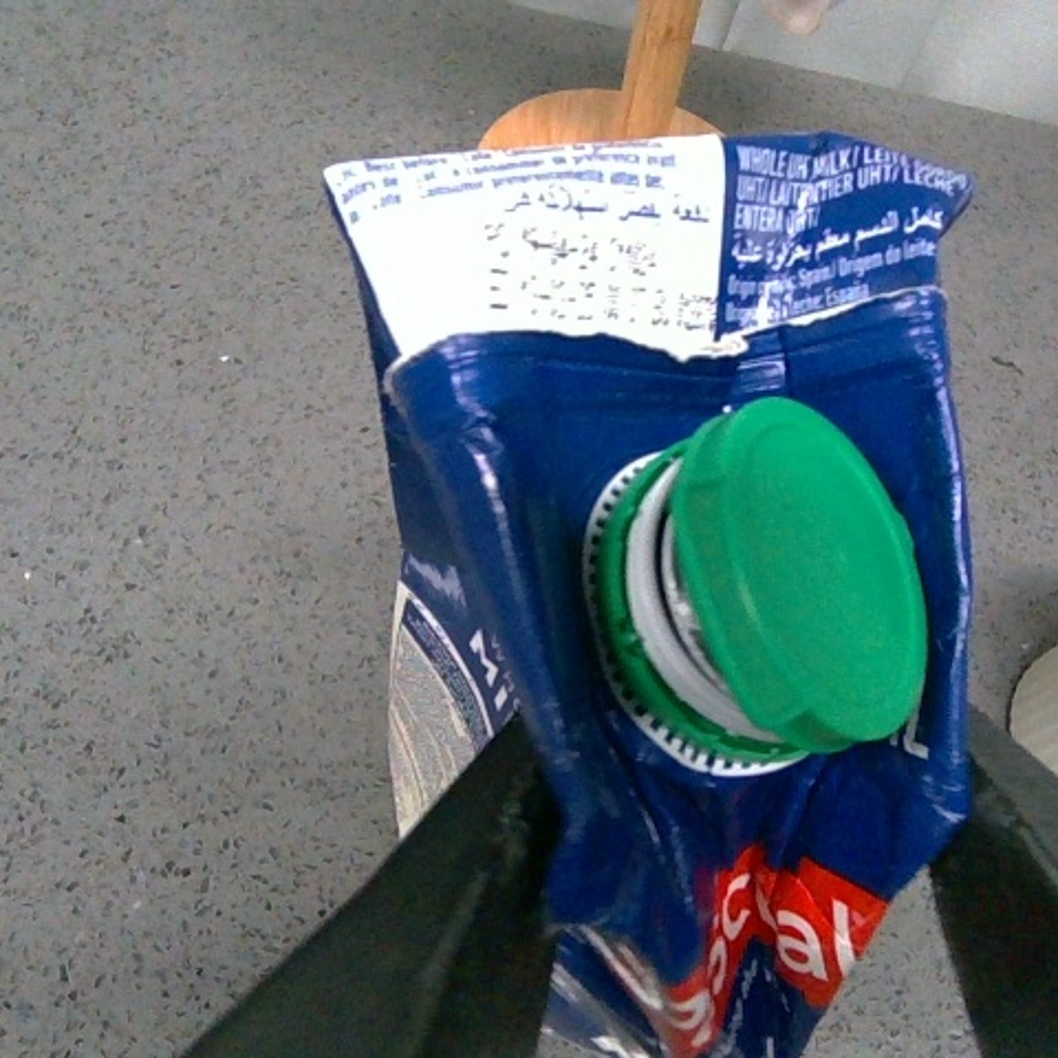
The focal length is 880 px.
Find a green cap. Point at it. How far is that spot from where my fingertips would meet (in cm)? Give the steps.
Where the fingertips would meet: at (740, 703), depth: about 10.2 cm
Green cap: at (796, 574), depth: about 6.9 cm
Forward = object depth - fingertip depth = 6.9 - 10.2 = -3.3 cm
Right of the fingertips: about 0.1 cm
Down from the fingertips: about -1.6 cm
Straight-line distance = sqrt(forward^2 + right^2 + down^2) = sqrt((-3.3)^2 + 0.1^2 + (-1.6)^2) = 3.7 cm
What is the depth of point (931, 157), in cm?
44.8
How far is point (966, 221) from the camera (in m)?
0.429
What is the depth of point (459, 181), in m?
0.077
